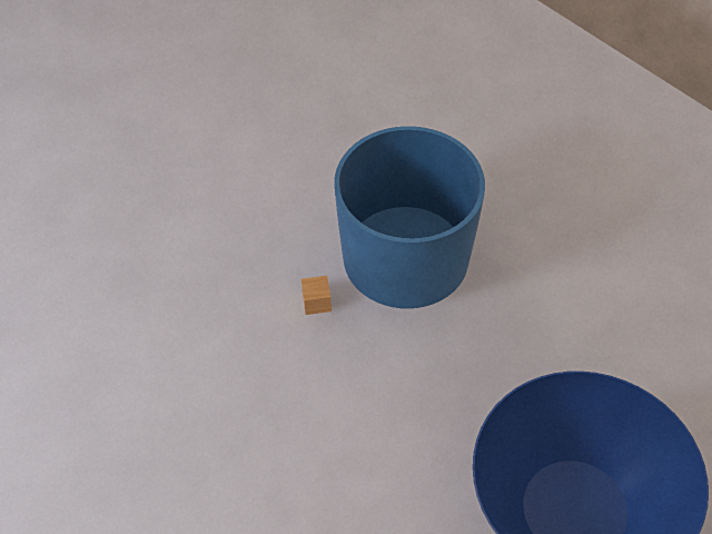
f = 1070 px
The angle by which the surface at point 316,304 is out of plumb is 2 degrees.
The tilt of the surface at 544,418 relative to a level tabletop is 55 degrees.
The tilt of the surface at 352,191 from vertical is 3 degrees.
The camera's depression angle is 55 degrees.
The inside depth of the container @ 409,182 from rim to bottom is 8.8 cm.
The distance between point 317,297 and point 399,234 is 9.8 cm.
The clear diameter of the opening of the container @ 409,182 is 10.3 cm.
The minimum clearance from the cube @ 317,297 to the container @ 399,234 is 1.8 cm.
